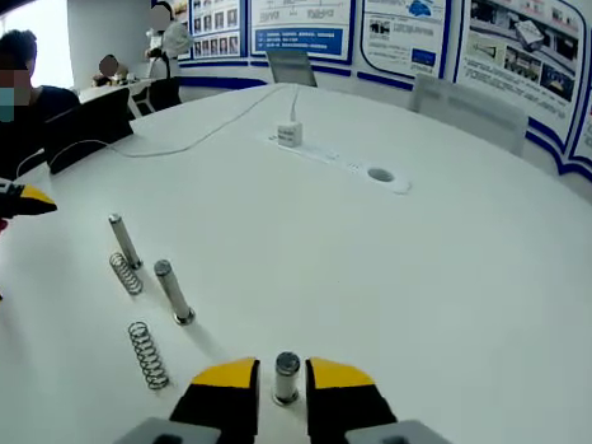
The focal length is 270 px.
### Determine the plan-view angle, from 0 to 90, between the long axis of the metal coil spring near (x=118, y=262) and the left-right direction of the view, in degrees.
38 deg

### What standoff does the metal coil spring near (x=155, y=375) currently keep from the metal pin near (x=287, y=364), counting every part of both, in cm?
7 centimetres

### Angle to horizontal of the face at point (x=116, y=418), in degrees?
0 deg

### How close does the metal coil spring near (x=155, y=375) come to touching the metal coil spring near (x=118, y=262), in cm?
3 centimetres

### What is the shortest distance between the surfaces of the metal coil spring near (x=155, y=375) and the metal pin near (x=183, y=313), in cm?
2 centimetres

